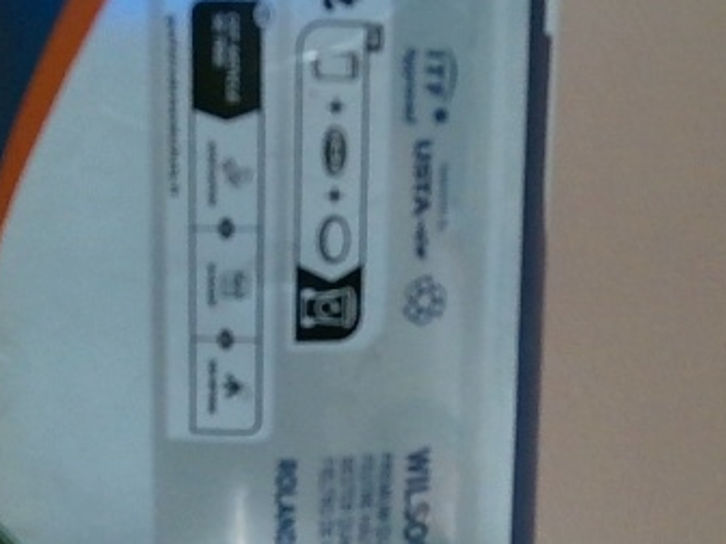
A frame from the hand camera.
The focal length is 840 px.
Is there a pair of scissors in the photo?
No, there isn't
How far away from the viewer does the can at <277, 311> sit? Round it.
0.08 m
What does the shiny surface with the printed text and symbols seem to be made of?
Smooth, glossy plastic
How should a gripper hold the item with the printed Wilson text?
Grip its sides gently, without crushing it
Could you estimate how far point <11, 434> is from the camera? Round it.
0.08 m
